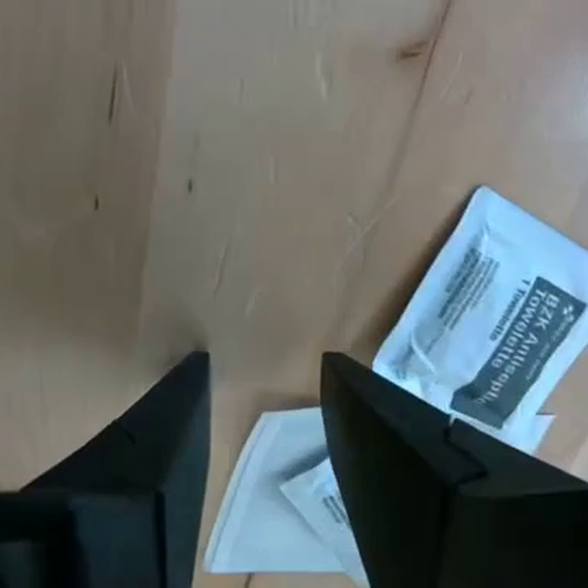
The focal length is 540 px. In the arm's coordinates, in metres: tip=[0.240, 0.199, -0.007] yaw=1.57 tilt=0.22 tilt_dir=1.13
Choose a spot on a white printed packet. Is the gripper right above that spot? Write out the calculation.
White printed packet: pixel (516, 299)
Where the gripper would land: (274, 375)
Offset right in the picture ~ 0.056 m
Offset up in the picture ~ 0.011 m
Picture right, in the arm's axes = (cos(yaw), sin(yaw)) = (cos(1.57), sin(1.57)) = (0.001, 1.000)
Picture up, in the arm's axes = (-sin(yaw), cos(yaw)) = (-1.000, 0.001)
Move = offset right * picture right + offset up * picture up = 0.056 * (0.001, 1.000) + 0.011 * (-1.000, 0.001) = (-0.011, 0.056) m
New position = tip + move = (0.240, 0.199) + (-0.011, 0.056) = (0.229, 0.255) m
Length of the move = sqrt((-0.011)**2 + 0.056**2) = 0.057 m
Lined up (within 0.02 m)? 0.057 >= 0.02, so no
